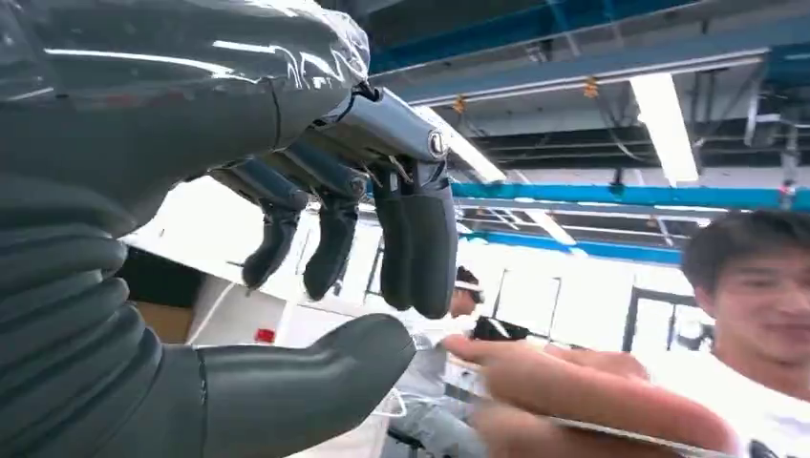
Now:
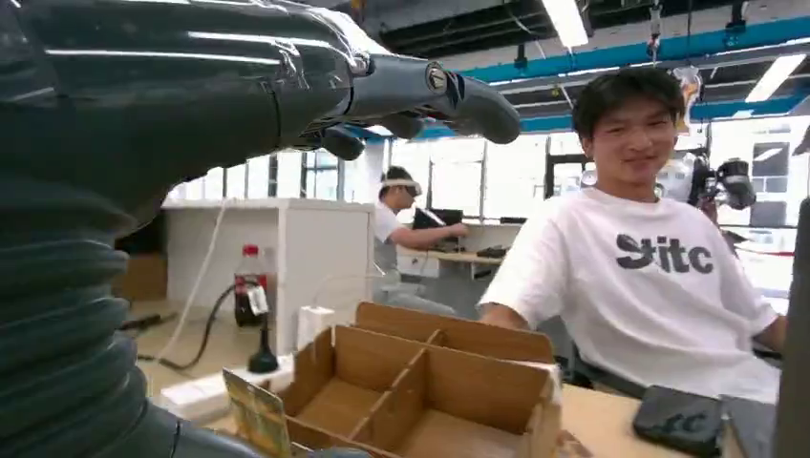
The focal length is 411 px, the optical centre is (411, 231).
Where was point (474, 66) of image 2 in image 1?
[564, 182]
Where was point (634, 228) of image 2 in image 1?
[775, 437]
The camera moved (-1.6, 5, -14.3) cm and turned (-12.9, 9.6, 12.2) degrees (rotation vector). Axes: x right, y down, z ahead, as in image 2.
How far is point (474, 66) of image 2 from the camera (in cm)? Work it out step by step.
In image 1: (564, 182)
Lens distortion: small
Without the rotation = (564, 182) rotated by (12.9, -9.6, -12.2) degrees = (473, 64)
Shift in y = 64 − 66 = -2 px, too small to triangulate
Depth ≈ 383.8 cm
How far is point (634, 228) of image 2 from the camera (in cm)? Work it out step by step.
In image 1: (775, 437)
Lens distortion: small
Without the rotation = (775, 437) rotated by (12.9, -9.6, -12.2) degrees = (671, 256)
Shift in x = 671 − 634 = 37 px
Pixels from centre = 671 − 411 = 260 px
Depth = (focal length × move right − pixels from centre × move ahead) ÷ shift = (411 × (-1.6) − 260 × (-14.3)) ÷ 37 = (-657.6 − (-3718)) ÷ 37 = 3060.4 ÷ 37 = 82.7 cm
